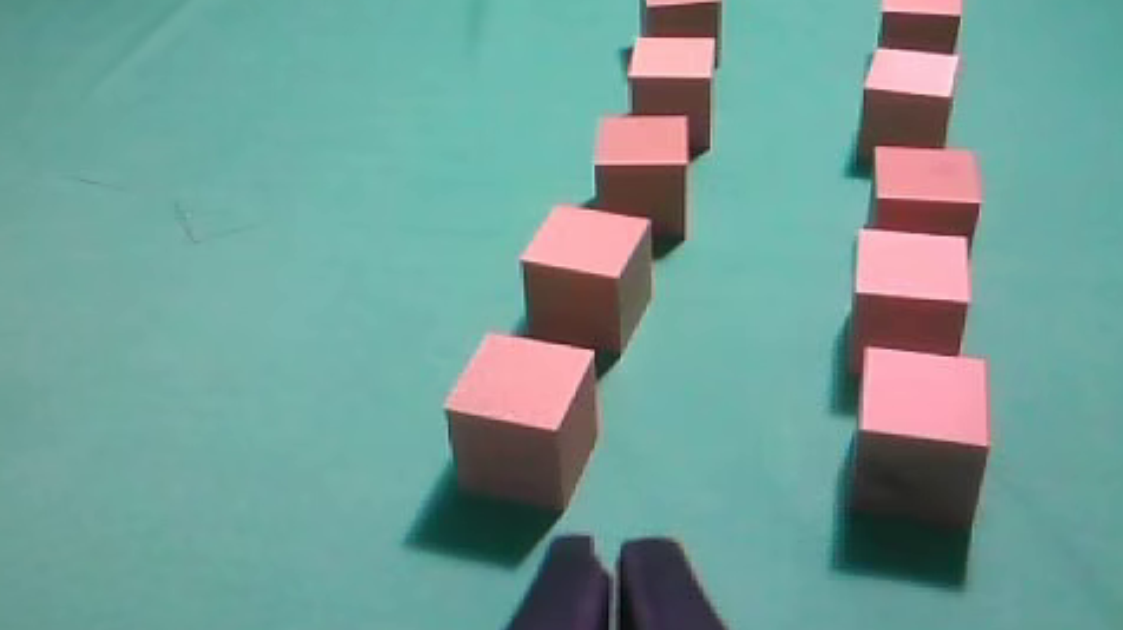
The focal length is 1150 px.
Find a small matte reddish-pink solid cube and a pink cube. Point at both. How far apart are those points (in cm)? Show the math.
Small matte reddish-pink solid cube: at (926, 187), depth ≈ 35.9 cm
Pink cube: at (586, 263), depth ≈ 33.1 cm
Gap in the image plane ≈ 10.7 cm
Depth gap = 35.9 - 33.1 = 2.8 cm
Distance = sqrt(gap in the image plane^2 + depth gap^2) = sqrt(10.7^2 + 2.8^2) = 11.1 cm
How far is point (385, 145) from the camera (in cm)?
43.3
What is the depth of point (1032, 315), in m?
0.340
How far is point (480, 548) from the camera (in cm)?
28.2
